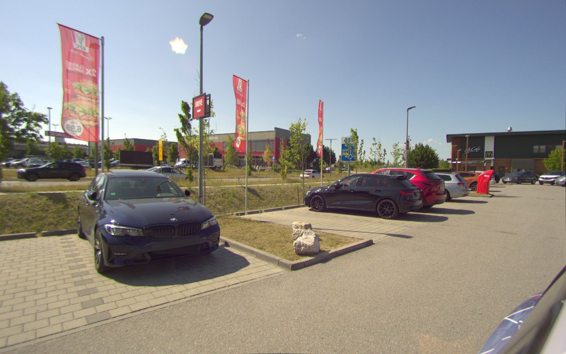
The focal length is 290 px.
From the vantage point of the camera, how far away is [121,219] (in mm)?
4068

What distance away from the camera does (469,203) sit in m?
13.5

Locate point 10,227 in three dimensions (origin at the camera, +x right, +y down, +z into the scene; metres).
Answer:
(-9.99, 1.93, 10.87)

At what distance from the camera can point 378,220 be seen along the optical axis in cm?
899

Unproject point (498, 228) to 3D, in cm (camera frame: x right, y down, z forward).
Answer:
(585, 140, 779)

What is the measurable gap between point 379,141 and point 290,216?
2261cm

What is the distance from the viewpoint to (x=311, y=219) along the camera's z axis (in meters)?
8.96

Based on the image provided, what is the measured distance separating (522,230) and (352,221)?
13.8 feet

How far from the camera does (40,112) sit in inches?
376

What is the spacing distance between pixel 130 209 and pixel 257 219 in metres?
4.48

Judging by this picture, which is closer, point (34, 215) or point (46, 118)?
point (46, 118)

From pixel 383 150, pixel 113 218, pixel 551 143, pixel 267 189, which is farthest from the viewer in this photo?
pixel 551 143

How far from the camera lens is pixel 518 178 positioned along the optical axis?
34361 mm

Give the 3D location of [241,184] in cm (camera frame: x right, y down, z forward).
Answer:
(-321, 88, 2483)

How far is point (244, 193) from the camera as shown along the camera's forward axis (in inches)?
772

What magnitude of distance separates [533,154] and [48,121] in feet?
256

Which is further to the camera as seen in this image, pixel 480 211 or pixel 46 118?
pixel 480 211

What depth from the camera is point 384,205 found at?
9.79 metres

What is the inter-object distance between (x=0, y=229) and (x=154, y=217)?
10.5 metres

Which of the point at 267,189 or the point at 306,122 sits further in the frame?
the point at 267,189

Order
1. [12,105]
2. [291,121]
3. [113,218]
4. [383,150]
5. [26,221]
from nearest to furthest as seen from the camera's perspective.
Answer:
[113,218] < [12,105] < [26,221] < [291,121] < [383,150]

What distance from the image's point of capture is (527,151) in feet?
198

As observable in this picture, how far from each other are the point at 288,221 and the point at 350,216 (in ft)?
7.28
